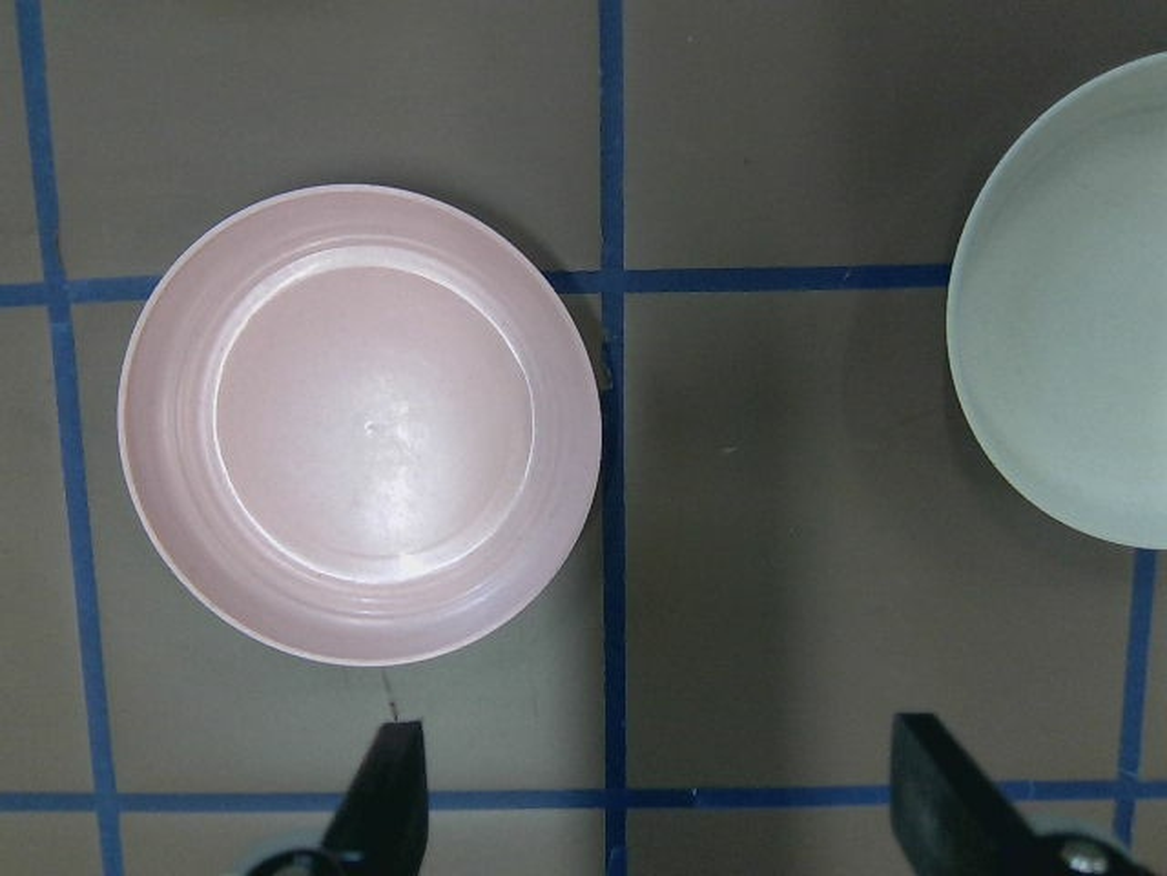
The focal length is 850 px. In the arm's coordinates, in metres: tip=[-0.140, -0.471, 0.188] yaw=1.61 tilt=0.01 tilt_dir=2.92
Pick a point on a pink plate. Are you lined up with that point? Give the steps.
Pink plate: at (358, 406)
Where the gripper would land: (618, 518)
Error right in the image: about -0.114 m
Error up in the image: about 0.054 m
Image right, in the arm's axes = (cos(yaw), sin(yaw)) = (cos(1.61), sin(1.61)) = (-0.039, 0.999)
Image up, in the arm's axes = (-sin(yaw), cos(yaw)) = (-0.999, -0.039)
Move = error right * image right + error up * image up = -0.114 * (-0.039, 0.999) + 0.054 * (-0.999, -0.039) = (-0.050, -0.116) m
Target = tip + move = (-0.140, -0.471) + (-0.050, -0.116) = (-0.190, -0.587) m
Length of the move = sqrt((-0.050)^2 + (-0.116)^2) = 0.126 m
Lined up (within 0.02 m)? 0.126 >= 0.02, so no
